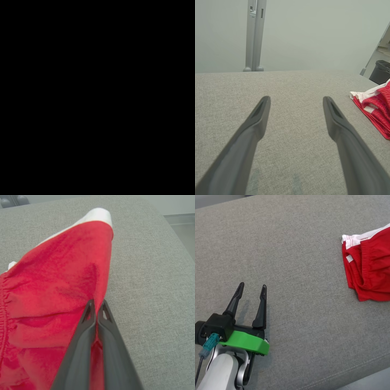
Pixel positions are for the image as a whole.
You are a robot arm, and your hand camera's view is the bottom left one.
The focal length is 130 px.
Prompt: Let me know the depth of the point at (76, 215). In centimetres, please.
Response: ~27.1 centimetres

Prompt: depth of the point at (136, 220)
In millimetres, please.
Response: ~287 millimetres

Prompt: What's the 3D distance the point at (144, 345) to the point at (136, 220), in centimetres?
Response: ~25.1 centimetres

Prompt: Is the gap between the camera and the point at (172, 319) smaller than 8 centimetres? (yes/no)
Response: No

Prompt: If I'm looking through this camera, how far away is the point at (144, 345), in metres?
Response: ~0.176 metres

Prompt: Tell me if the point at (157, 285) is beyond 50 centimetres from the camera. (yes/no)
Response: No

